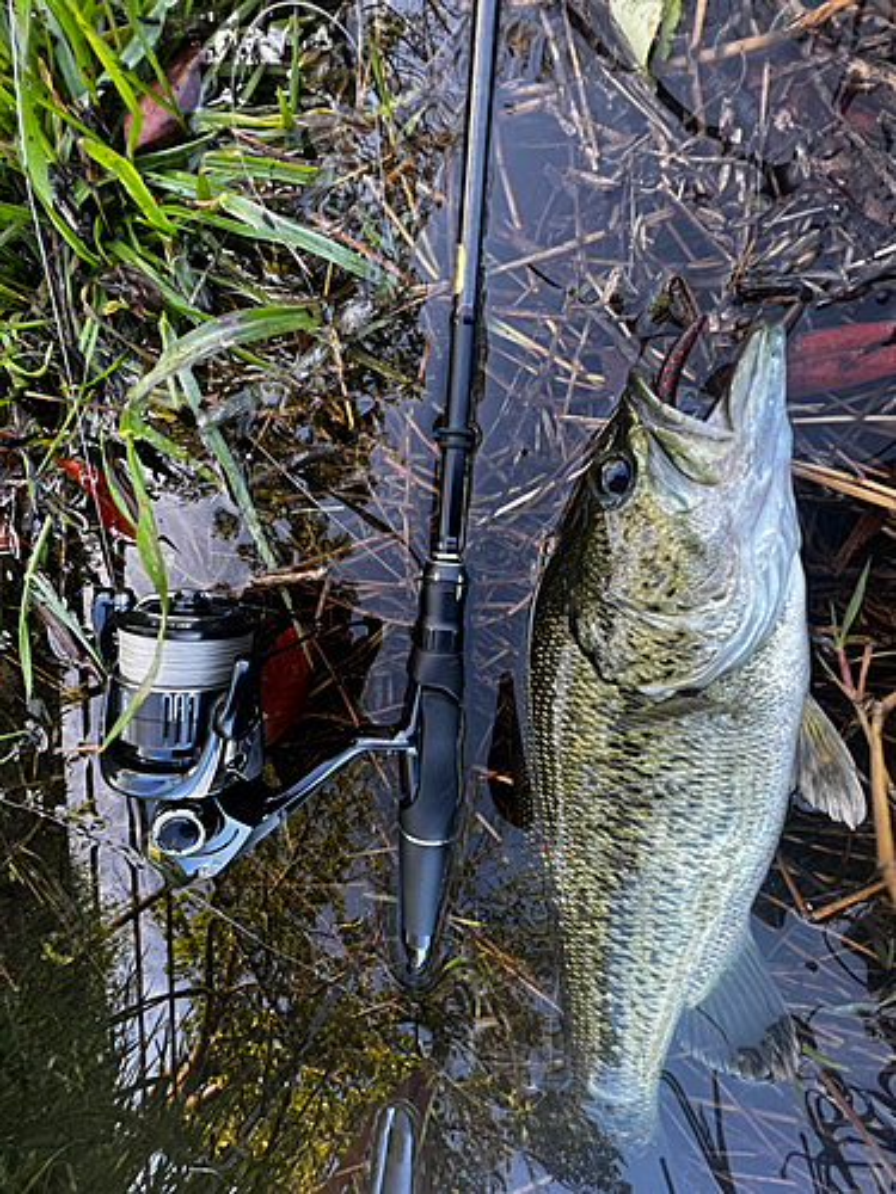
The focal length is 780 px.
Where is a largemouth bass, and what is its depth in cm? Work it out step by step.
Position in the image: (672, 731)
Endpoints: (643, 1140), (765, 323)
Size in the image = √((765 − 643)² + (1140 − 323)²) = 826 px
Actual size ≈ 30.0 cm
Distance from the camera = focal length × actual size / size in the image = 780 × 30.0 / 826 = 28.3 cm
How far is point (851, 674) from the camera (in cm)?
32.4
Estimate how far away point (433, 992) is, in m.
0.389
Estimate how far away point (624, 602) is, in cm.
27.3
